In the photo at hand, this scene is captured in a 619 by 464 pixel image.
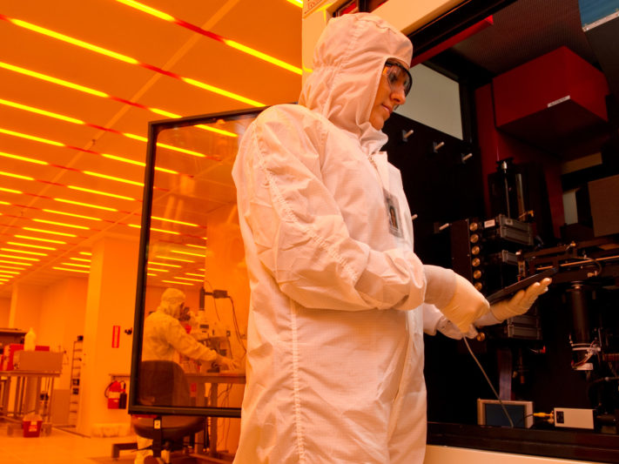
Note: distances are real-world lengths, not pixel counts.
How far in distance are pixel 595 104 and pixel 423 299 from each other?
2062mm

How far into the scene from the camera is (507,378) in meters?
2.37

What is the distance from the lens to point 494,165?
273cm

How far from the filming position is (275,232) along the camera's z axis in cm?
111

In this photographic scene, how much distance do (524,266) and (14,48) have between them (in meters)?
3.66

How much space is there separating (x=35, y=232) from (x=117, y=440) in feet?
11.5

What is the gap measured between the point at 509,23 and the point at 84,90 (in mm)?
3304

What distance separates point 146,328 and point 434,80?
1721 mm

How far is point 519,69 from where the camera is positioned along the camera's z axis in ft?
9.44

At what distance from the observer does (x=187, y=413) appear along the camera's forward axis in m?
2.14

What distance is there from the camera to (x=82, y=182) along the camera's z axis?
257 inches

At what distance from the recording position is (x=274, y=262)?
3.63ft

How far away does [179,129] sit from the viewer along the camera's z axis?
249 centimetres

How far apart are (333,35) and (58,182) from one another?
594 cm

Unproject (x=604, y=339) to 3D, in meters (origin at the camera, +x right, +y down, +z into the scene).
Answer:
(1.02, 0.38, 2.02)

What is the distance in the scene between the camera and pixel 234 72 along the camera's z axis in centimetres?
428

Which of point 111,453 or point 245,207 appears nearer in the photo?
point 245,207

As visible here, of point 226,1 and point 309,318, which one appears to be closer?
point 309,318

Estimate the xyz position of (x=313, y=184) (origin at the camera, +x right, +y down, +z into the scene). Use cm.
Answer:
(1, -9, 115)

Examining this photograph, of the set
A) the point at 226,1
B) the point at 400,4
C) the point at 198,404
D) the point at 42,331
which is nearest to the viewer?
the point at 400,4

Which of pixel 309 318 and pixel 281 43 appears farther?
pixel 281 43

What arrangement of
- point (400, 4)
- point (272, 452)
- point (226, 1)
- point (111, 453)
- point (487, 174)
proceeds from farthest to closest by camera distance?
point (111, 453), point (226, 1), point (487, 174), point (400, 4), point (272, 452)

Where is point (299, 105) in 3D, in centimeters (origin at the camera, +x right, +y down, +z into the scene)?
(-3, -30, 135)
